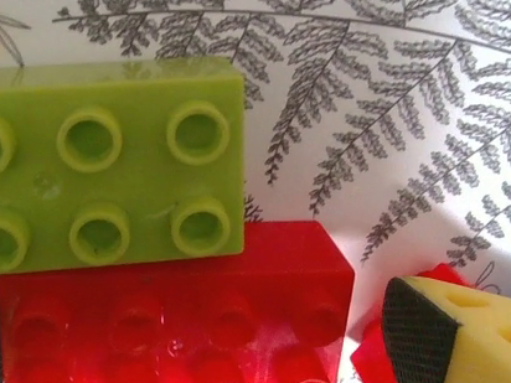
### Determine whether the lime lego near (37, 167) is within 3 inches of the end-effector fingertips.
yes

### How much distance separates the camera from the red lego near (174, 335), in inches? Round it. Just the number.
3

